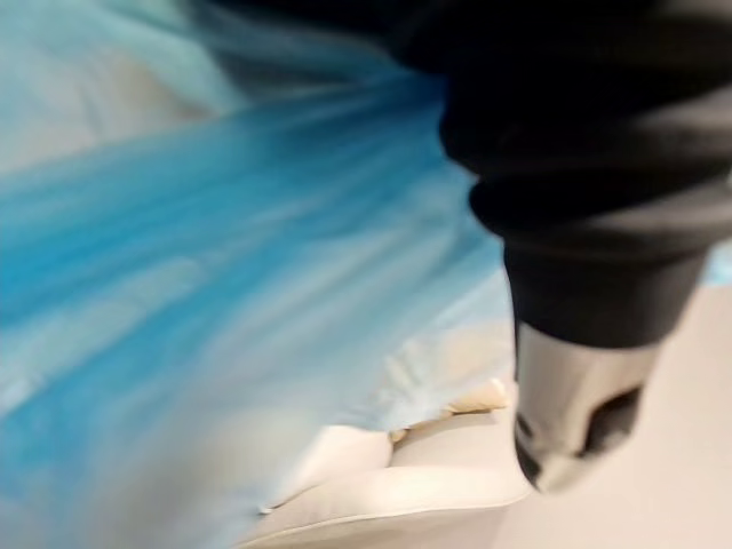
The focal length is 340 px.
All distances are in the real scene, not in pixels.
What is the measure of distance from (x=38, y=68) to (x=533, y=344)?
0.418ft

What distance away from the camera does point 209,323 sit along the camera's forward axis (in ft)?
0.38

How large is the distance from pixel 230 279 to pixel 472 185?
77 mm

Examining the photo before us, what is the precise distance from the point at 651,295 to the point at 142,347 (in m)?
0.14

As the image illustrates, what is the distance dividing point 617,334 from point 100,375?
152 millimetres

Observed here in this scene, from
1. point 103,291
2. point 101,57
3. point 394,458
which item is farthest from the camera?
point 394,458

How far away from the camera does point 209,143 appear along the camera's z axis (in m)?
0.09

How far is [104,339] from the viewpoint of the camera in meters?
0.11

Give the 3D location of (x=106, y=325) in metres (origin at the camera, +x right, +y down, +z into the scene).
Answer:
(-0.086, 0.013, 0.109)

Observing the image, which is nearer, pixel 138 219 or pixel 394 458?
pixel 138 219

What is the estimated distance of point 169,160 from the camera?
0.298 feet

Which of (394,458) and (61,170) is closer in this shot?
(61,170)

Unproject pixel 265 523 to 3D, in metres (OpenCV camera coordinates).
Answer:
(-0.180, 0.389, 0.559)

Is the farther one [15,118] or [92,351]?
[92,351]

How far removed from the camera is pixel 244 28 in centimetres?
7.3

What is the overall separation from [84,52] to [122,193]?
33 millimetres

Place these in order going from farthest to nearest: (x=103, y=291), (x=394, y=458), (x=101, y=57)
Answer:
(x=394, y=458), (x=103, y=291), (x=101, y=57)

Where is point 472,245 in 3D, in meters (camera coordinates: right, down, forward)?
(0.033, -0.013, 0.117)

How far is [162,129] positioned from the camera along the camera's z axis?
0.09 meters

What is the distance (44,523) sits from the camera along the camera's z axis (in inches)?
6.53

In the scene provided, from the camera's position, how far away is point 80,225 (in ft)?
0.31

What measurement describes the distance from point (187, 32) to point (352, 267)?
6.9 cm

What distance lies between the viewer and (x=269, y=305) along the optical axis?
11.1 cm
